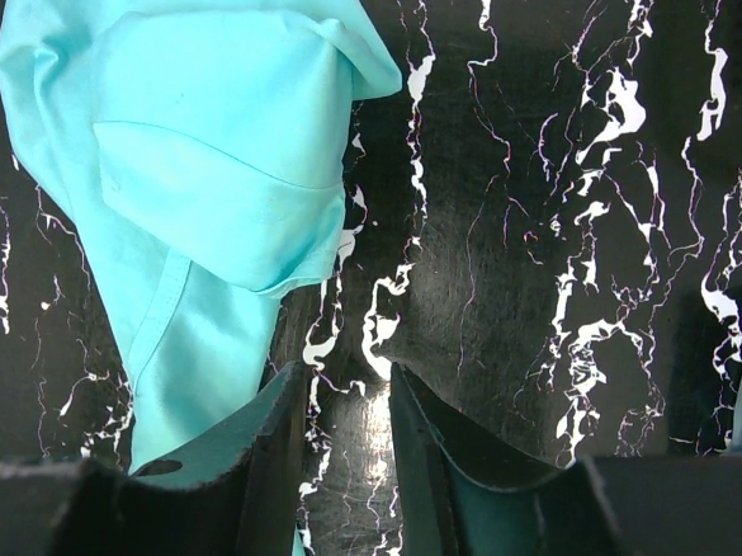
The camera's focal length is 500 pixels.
teleop check: sideways distance from claw to the cloth near (182,126)?
Options: left by 3.3 in | right by 3.3 in
Answer:
left by 3.3 in
Give me the depth of the cloth near (182,126).
Options: 6.3 in | 24.7 in | 15.6 in | 9.9 in
Answer:
9.9 in
